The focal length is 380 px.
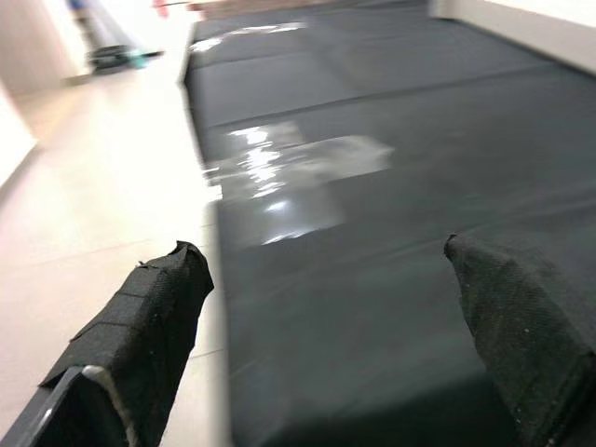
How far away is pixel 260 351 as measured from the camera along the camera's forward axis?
162mm

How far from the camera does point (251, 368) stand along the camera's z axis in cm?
15.9

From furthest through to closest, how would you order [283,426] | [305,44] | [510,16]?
1. [305,44]
2. [510,16]
3. [283,426]

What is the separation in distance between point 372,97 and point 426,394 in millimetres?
300

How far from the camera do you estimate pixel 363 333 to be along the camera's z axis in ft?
0.535

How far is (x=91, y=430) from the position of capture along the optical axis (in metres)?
0.060

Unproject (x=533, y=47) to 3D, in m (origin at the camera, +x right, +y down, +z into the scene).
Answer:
(0.266, -0.204, 0.437)

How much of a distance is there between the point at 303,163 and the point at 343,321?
14.8 cm

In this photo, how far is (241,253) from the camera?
0.695ft

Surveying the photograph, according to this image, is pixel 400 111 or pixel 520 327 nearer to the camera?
pixel 520 327

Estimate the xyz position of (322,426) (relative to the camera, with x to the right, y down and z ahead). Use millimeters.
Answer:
(8, 72, 139)

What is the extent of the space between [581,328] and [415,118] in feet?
0.964

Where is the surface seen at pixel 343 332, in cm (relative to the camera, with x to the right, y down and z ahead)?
(1.8, 4.5, 16.4)

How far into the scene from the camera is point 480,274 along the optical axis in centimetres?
8.6

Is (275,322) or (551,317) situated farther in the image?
(275,322)

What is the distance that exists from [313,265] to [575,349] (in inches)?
5.64

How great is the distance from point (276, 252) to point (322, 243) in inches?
1.03

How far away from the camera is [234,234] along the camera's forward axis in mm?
226

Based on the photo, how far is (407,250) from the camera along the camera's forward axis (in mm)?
203

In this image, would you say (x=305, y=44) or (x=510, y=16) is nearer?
(x=510, y=16)

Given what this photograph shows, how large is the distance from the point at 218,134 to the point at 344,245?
186 millimetres

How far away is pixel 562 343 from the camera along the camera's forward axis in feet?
0.204

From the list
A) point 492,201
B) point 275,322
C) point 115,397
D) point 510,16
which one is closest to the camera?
point 115,397
